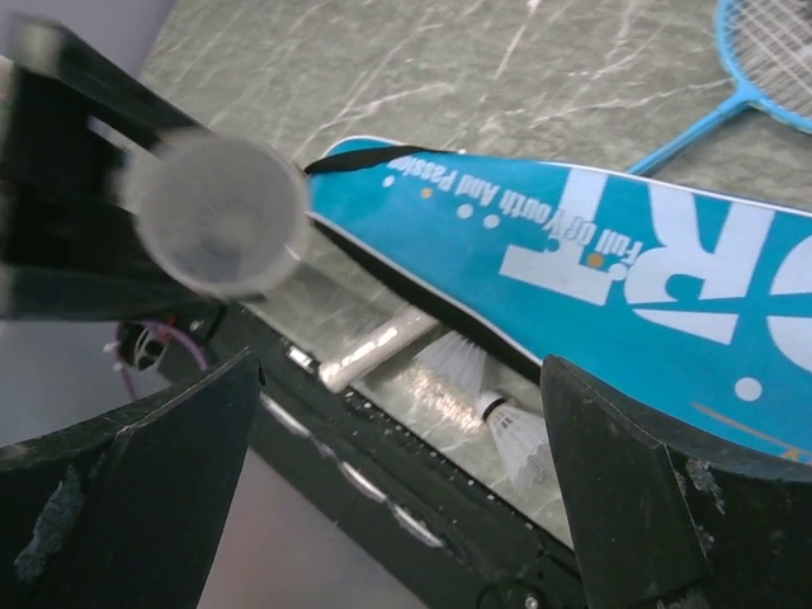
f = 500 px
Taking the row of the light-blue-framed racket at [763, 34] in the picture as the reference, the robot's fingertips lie below it.
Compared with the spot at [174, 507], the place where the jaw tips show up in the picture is higher.
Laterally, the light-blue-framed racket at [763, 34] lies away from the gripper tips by 10.9 inches to the right.
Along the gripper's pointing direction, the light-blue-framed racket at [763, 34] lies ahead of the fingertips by 13.1 inches.
